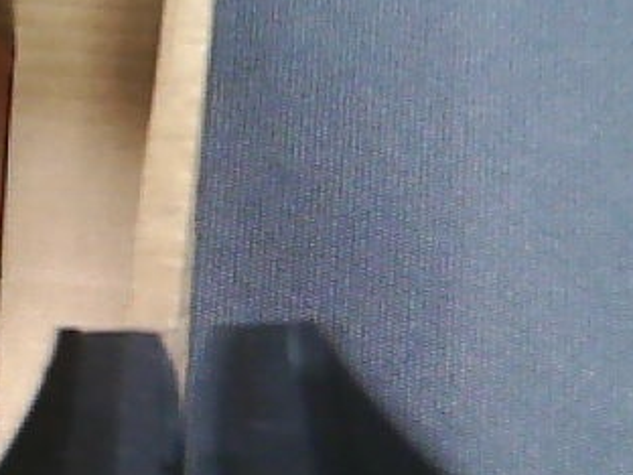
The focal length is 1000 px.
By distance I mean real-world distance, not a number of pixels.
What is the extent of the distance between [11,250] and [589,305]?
0.564 ft

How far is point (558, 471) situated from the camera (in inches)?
12.42

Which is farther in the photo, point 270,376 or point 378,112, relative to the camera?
point 378,112

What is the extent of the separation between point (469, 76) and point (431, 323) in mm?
76

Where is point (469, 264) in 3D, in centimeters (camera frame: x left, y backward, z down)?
(-4.5, -31.2, 0.8)

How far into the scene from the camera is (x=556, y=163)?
0.316 m

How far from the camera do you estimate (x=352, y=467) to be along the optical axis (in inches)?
3.26

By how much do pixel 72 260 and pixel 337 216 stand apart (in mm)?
80

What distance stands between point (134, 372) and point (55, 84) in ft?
0.694

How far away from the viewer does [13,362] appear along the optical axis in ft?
0.929

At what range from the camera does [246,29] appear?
30.5 cm

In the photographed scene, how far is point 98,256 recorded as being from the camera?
0.951ft

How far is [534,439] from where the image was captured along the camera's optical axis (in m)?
0.315

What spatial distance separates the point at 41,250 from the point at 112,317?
29mm

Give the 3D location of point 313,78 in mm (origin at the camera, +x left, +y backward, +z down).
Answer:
(1, -306, -49)

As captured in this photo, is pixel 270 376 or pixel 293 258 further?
pixel 293 258

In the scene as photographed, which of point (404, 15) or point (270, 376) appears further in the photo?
point (404, 15)

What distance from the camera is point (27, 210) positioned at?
0.290 metres

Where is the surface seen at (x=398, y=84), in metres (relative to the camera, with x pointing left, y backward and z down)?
(-0.025, -0.309, -0.047)

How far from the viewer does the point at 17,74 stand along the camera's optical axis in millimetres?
291
